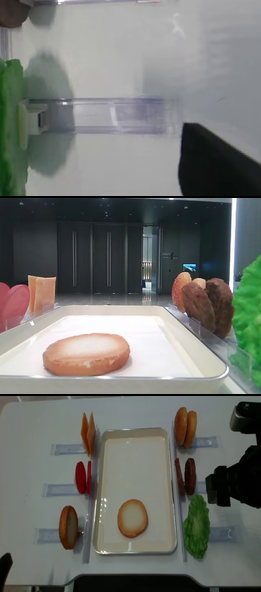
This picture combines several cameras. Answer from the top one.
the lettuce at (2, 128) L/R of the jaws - Left.
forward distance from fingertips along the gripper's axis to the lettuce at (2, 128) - 11.1 cm.
